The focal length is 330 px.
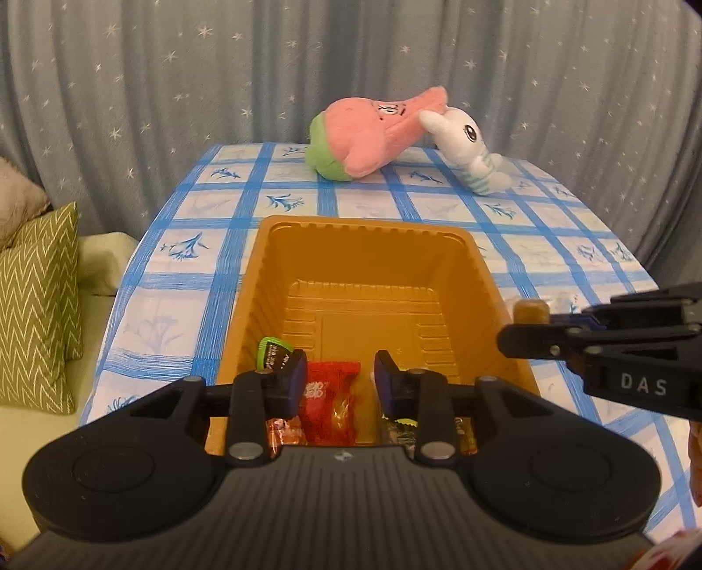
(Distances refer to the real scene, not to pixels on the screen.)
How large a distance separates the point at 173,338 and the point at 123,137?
632 mm

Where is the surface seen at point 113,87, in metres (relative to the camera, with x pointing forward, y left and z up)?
(0.513, 0.521, 0.433)

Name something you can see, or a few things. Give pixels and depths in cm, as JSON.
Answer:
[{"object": "orange tray", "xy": [369, 228], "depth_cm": 31.9}, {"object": "red snack packet", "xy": [331, 401], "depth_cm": 22.4}]

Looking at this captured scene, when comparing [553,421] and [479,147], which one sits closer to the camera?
[553,421]

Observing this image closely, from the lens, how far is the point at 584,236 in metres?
0.467

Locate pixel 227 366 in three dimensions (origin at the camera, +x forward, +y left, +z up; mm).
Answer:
(194, 73, -57)

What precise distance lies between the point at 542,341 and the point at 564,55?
890 millimetres

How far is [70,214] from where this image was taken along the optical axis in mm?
586

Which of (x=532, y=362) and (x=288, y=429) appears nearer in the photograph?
(x=288, y=429)

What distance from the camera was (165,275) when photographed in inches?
13.18

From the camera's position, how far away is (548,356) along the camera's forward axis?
0.454 ft

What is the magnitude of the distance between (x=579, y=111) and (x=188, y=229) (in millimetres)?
997

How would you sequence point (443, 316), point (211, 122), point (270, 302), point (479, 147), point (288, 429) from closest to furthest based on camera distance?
point (288, 429)
point (270, 302)
point (443, 316)
point (479, 147)
point (211, 122)

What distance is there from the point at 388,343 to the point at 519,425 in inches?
9.21

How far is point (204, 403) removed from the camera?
88 mm

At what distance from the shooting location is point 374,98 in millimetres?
681

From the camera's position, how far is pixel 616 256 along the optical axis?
432 millimetres

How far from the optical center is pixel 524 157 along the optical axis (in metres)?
0.784
